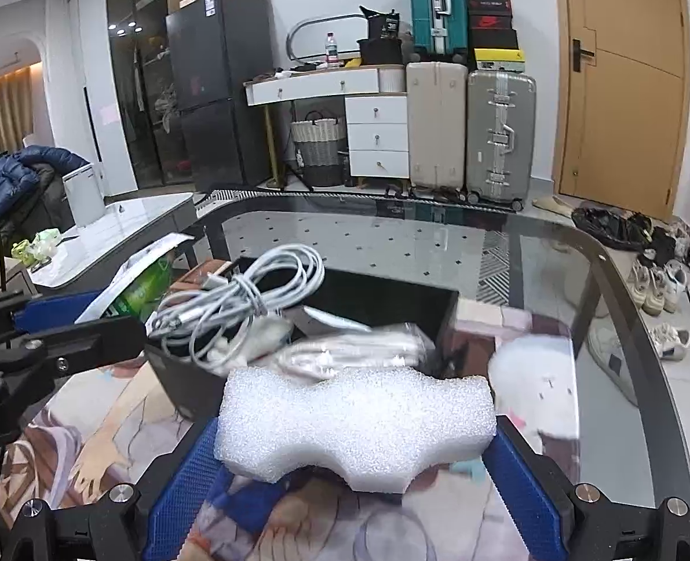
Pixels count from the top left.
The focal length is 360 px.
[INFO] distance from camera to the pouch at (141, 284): 12.9cm
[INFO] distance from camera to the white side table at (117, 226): 98.5cm
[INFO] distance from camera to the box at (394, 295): 24.3cm
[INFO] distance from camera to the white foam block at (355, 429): 9.9cm
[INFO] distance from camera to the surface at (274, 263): 24.9cm
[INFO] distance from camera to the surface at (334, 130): 196.2cm
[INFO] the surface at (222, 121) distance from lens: 207.0cm
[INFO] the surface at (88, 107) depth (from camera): 241.8cm
